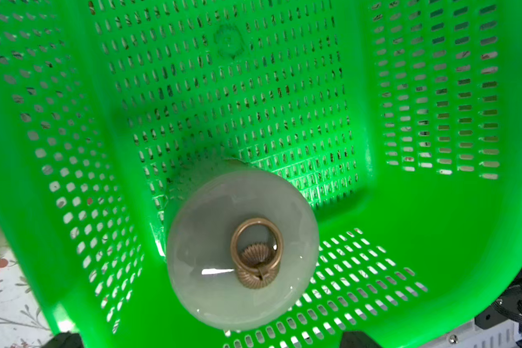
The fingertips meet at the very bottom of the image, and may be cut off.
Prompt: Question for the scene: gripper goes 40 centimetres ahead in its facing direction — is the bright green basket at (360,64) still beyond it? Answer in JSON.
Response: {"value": false}

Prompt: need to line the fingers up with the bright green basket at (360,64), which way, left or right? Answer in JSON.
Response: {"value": "right"}

